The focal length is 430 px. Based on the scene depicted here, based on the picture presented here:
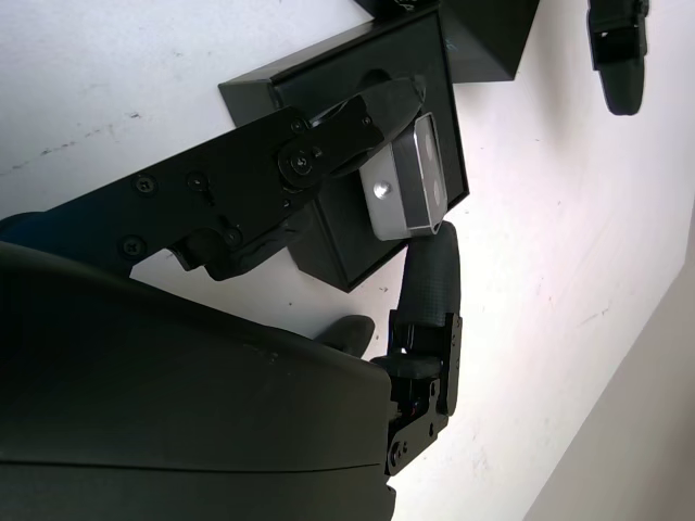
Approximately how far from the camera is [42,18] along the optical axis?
0.398ft

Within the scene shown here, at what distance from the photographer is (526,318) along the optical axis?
0.395 meters

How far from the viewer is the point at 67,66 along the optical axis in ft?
0.419

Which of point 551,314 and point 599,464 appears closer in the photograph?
point 551,314

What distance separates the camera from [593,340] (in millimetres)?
551

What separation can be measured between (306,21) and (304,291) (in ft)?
0.391

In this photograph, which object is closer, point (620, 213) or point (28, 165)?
point (28, 165)

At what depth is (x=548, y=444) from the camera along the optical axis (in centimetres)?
54.1

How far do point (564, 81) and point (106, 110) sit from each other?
321 mm

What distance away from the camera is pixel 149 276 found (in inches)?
6.27

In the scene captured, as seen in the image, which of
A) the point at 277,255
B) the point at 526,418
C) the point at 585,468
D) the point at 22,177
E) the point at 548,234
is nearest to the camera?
the point at 22,177

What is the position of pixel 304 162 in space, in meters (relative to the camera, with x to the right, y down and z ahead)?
(-0.011, -0.021, 0.090)

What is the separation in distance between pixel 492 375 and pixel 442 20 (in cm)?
29.3

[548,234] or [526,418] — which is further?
[526,418]

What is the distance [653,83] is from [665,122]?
85mm

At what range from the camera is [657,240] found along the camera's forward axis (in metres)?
0.630

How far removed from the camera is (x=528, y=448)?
1.616ft

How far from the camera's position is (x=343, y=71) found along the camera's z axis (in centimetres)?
14.7

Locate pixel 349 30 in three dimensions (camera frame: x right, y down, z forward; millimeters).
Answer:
(-3, -99, 182)

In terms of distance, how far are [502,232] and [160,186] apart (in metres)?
0.293

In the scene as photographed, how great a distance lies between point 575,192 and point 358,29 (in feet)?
0.988

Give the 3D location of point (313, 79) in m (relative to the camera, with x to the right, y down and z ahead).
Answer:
(-0.014, -0.060, 0.140)

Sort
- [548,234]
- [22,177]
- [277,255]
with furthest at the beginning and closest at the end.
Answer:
[548,234], [277,255], [22,177]
